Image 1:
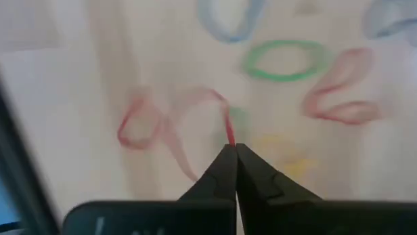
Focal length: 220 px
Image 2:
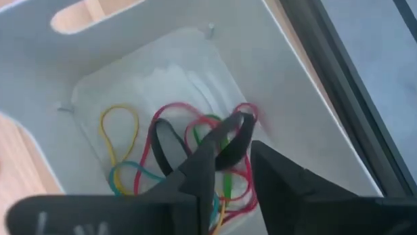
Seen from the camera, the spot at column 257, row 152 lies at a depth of 9.4 centimetres.
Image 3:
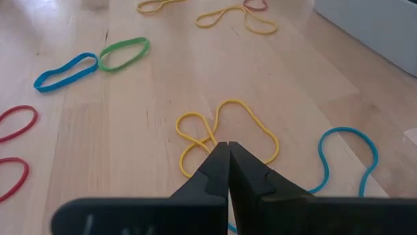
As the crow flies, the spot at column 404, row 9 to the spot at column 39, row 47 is 41.6 centimetres.
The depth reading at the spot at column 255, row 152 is 17.5 centimetres.
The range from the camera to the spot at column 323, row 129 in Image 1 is 23.1 centimetres.
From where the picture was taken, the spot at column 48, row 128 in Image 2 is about 12.8 centimetres away.
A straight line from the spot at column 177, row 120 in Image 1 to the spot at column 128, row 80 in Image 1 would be 5.2 centimetres long.
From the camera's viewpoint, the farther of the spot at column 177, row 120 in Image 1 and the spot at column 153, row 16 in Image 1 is the spot at column 177, row 120 in Image 1.
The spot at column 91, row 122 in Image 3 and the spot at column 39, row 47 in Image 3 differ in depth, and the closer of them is the spot at column 91, row 122 in Image 3.
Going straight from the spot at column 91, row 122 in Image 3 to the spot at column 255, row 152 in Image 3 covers 15.1 centimetres.
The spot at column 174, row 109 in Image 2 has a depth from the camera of 17.5 centimetres.
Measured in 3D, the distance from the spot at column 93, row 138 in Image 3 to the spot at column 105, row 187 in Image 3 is 5.1 centimetres.
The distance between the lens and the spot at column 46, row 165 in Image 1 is 17.8 centimetres.
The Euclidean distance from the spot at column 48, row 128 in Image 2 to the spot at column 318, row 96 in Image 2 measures 14.9 centimetres.
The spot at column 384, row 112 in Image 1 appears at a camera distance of 24.3 centimetres.
